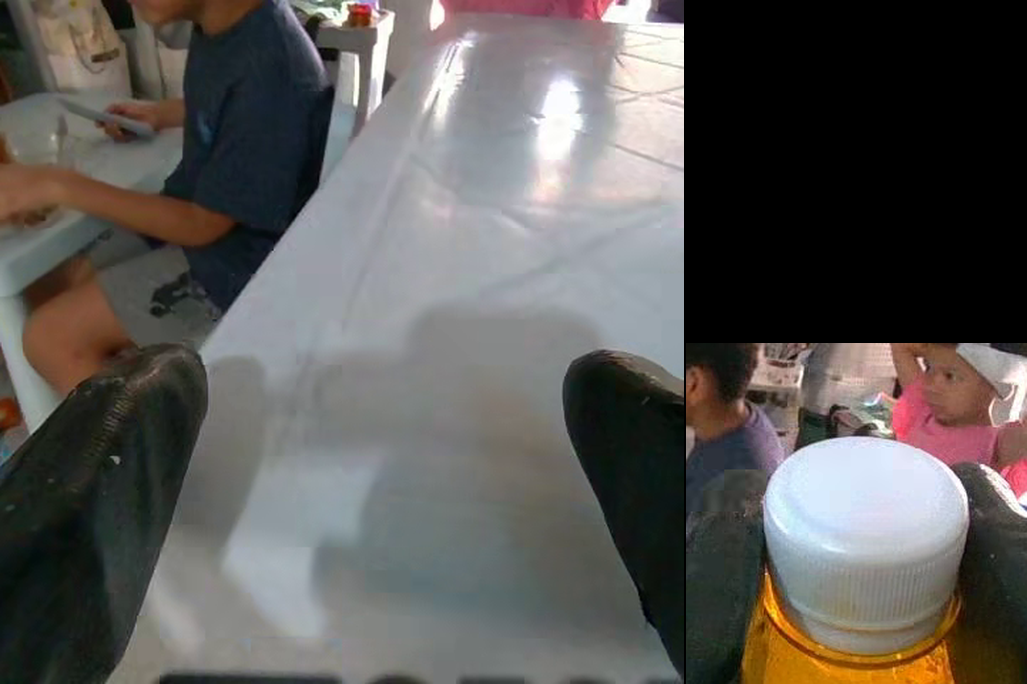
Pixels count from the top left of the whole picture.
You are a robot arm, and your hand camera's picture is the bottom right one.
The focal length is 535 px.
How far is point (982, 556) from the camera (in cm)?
6.8
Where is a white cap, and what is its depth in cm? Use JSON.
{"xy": [864, 538], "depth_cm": 6.3}
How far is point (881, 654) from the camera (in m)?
0.069
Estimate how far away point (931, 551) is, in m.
0.064
